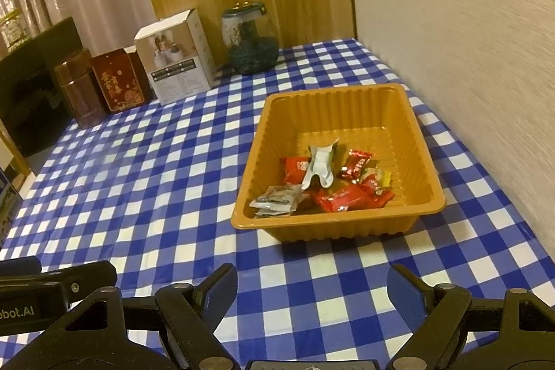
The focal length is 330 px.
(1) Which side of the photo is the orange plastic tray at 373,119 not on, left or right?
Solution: left
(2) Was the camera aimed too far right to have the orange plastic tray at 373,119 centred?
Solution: no
